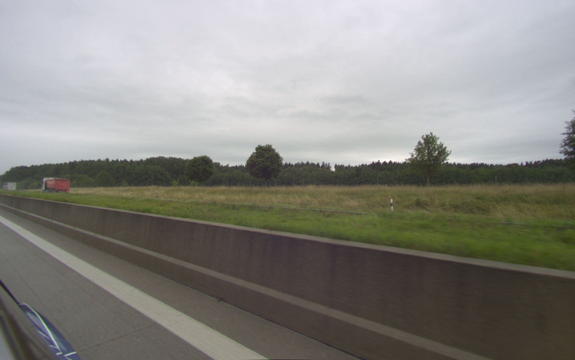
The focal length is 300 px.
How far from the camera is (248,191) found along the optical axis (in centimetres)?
4206

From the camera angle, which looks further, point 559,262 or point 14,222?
point 14,222

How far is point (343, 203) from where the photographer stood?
28281 mm

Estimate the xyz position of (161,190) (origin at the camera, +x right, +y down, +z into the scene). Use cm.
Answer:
(-2386, 211, 5851)

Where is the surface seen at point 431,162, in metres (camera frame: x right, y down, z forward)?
(19.57, -2.06, 39.35)

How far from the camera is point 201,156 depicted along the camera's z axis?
69.3 m

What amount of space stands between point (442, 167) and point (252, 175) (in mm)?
29673

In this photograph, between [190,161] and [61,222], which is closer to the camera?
[61,222]

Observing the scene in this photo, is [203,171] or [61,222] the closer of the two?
[61,222]

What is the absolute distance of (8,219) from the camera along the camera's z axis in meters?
13.5

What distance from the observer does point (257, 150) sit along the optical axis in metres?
53.1

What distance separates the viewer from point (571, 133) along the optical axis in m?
29.6

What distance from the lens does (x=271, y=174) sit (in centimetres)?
5204

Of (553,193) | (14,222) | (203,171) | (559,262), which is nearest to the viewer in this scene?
(559,262)

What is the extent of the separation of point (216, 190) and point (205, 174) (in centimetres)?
2263

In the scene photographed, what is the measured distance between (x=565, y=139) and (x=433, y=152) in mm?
12412

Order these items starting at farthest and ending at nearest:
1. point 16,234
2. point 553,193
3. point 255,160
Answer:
point 255,160
point 553,193
point 16,234

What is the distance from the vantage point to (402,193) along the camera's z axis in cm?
2866

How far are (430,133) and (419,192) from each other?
1429cm

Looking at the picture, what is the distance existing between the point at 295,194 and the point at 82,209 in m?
28.8

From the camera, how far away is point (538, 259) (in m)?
2.14

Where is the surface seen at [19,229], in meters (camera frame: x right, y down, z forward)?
(-9.06, 1.68, 10.26)

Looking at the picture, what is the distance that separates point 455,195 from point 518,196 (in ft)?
13.3
